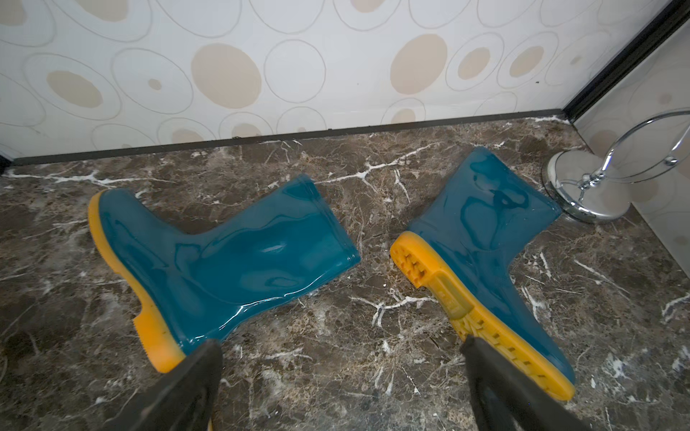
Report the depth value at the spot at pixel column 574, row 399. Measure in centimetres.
The depth is 31.4 cm.
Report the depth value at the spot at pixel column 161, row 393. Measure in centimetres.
The depth is 6.7 cm.
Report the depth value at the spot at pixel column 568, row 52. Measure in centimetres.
The depth is 46.6 cm.
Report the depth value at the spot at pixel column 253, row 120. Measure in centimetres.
The depth is 47.2 cm.
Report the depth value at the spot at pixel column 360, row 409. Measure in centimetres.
The depth is 29.6 cm.
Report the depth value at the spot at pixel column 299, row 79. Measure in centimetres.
The depth is 42.1 cm.
